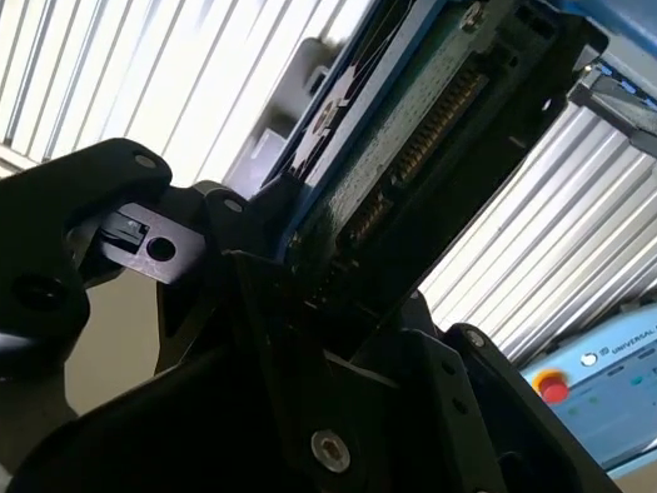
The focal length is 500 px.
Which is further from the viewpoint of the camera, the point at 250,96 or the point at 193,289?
the point at 250,96

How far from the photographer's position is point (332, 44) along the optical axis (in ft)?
1.412

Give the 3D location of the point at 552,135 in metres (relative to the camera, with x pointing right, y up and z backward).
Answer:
(0.207, 0.103, -0.467)

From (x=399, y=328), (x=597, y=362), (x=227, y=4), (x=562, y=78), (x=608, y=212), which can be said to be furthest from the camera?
(x=597, y=362)

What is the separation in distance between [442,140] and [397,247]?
24 mm

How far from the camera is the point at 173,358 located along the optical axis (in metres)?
0.098

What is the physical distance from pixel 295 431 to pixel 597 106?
472 mm

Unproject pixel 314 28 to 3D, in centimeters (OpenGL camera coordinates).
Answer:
(-1.2, 18.9, -42.4)

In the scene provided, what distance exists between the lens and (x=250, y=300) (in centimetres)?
8.7

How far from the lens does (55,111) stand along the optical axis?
46.1cm

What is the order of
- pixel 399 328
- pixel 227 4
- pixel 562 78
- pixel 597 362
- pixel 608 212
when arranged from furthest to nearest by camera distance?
pixel 597 362
pixel 608 212
pixel 227 4
pixel 399 328
pixel 562 78

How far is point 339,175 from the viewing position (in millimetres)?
128

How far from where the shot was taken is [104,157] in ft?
0.335

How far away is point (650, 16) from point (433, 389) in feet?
0.234

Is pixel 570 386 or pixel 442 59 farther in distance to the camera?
pixel 570 386

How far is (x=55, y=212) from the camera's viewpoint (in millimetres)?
82

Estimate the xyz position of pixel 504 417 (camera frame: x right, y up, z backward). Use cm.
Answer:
(3.8, -3.6, -10.9)

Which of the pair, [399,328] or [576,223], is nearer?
[399,328]

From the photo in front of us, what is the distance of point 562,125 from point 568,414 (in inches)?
13.48

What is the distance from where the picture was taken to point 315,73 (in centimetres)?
43.0

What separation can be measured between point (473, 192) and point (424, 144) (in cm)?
1.4

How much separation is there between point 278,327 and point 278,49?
39.7cm

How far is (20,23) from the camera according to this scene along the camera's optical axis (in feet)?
1.387
